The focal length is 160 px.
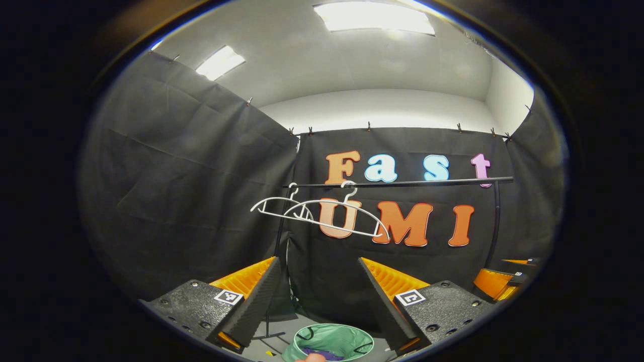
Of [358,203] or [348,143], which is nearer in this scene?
[358,203]

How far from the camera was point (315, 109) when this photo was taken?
2.383 m

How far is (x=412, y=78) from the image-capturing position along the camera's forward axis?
1.543 m

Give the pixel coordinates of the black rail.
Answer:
(402,183)

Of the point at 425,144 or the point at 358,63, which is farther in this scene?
the point at 358,63

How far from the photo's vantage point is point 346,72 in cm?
177.9

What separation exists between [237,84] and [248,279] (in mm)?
3200

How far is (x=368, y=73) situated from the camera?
5.595ft

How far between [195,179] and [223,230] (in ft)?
1.182

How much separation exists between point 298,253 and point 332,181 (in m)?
0.672

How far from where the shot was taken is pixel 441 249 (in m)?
0.653

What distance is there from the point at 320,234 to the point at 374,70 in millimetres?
2375

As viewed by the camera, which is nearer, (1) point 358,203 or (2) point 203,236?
(2) point 203,236

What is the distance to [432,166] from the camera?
0.849 m

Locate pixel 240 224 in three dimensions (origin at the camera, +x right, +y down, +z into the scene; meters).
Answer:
(-0.495, 0.286, 0.870)

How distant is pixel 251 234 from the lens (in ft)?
3.015

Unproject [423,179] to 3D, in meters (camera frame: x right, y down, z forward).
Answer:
(0.634, -0.029, 0.858)

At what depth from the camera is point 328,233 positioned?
1.048m
